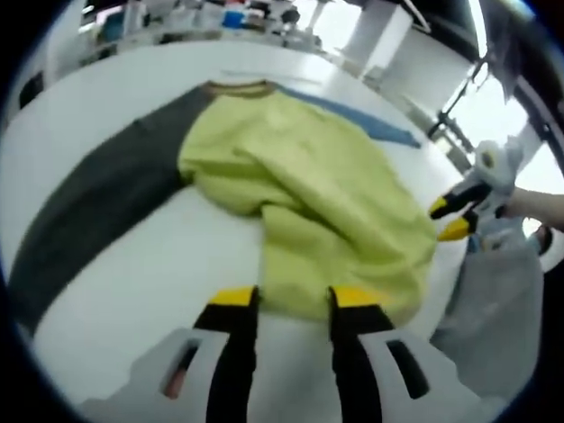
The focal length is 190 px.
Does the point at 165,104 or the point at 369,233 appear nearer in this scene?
the point at 369,233

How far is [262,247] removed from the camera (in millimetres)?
142

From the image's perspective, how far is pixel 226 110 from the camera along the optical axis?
225 mm

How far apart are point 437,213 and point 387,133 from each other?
256 mm

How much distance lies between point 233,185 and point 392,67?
17.391 feet

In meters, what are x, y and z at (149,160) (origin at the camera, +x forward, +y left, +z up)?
(0.148, 0.129, 0.048)

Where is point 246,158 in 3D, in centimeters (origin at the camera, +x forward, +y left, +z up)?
(15.8, 3.1, 4.5)

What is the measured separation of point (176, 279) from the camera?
0.11 meters

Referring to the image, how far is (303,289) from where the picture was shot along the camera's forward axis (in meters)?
0.12

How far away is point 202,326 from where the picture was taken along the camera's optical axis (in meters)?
0.07

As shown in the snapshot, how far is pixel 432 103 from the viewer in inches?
110.72

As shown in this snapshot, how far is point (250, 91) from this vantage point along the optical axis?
0.923 ft

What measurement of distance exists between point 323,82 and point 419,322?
2.022 ft

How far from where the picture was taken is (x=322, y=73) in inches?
22.27

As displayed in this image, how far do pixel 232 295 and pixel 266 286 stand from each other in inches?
1.12

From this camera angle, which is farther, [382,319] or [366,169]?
[366,169]

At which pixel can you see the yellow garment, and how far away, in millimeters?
(311,193), 148 millimeters

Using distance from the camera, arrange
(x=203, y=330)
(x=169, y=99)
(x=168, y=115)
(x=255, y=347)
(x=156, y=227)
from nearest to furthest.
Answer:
(x=203, y=330) < (x=255, y=347) < (x=156, y=227) < (x=168, y=115) < (x=169, y=99)
